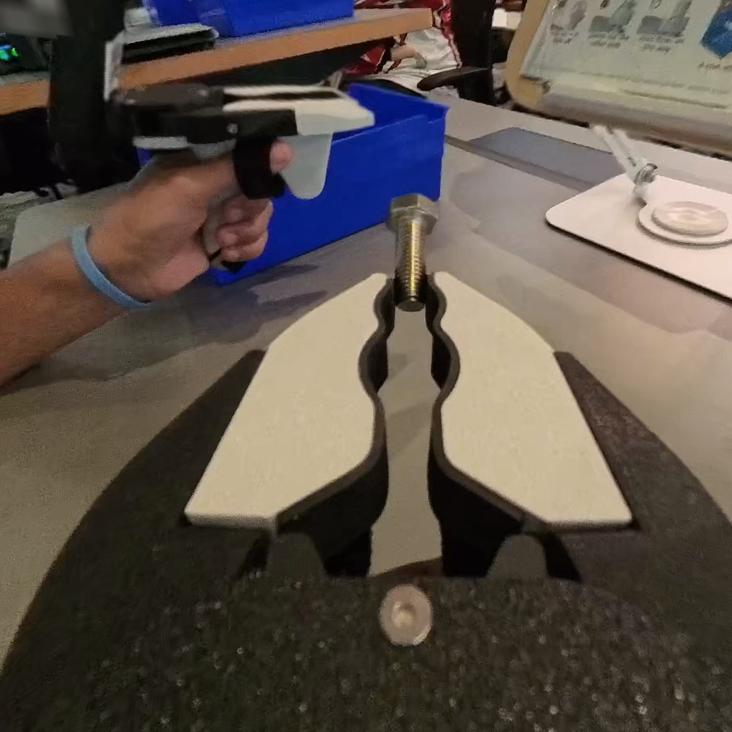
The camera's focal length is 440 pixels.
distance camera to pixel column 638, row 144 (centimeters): 52.4
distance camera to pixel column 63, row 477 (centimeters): 29.9
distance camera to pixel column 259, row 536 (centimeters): 6.7
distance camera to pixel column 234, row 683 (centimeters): 5.0
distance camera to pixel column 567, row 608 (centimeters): 5.2
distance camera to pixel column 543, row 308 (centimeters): 33.2
